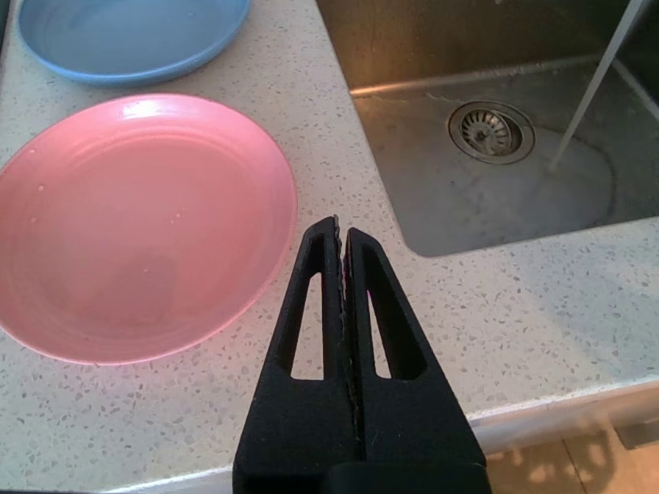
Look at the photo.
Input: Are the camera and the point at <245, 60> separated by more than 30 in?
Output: no
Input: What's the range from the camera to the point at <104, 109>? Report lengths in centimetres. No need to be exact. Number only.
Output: 33
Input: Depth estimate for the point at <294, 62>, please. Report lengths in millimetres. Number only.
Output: 411
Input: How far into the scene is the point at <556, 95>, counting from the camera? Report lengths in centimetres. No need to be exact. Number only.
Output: 74
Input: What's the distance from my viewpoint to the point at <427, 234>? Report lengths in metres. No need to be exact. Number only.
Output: 0.60
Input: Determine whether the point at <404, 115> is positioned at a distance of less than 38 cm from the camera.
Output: no
